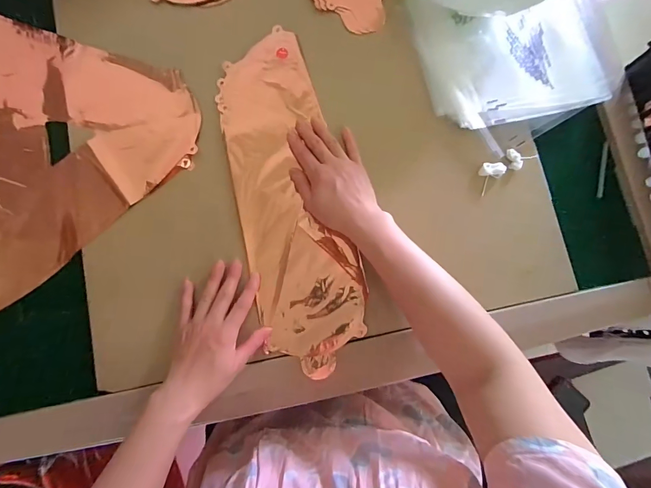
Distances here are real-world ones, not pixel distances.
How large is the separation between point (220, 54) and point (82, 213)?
268 millimetres

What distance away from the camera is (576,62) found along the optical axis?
18.81 inches

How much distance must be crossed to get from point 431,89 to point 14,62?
549 mm

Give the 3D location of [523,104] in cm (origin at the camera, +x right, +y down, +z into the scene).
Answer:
(26.5, -18.6, 47.3)

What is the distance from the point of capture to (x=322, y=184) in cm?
41.5

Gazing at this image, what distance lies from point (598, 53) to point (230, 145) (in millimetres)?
505

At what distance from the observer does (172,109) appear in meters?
0.454

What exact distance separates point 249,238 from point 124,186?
0.168 m

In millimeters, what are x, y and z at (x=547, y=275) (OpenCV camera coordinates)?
(280, 40, 448)

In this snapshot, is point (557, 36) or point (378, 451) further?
point (557, 36)

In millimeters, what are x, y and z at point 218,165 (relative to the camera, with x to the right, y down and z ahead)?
(-136, -100, 449)

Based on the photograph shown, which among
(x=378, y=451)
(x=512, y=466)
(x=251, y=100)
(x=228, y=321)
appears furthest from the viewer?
(x=251, y=100)

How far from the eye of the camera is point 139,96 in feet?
1.503

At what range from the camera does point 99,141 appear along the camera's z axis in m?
0.451

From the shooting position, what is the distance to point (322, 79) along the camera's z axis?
0.467 m

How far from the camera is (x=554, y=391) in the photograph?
757 millimetres

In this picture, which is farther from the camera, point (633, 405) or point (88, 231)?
point (633, 405)

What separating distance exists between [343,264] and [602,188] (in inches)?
14.35

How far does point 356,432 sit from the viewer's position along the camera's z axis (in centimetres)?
41.8

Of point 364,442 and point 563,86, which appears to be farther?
point 563,86

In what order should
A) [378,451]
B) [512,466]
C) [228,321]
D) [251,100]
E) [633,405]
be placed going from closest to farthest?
[512,466] < [378,451] < [228,321] < [251,100] < [633,405]

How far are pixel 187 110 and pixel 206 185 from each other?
0.103m

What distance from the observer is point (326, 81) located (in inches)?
18.38
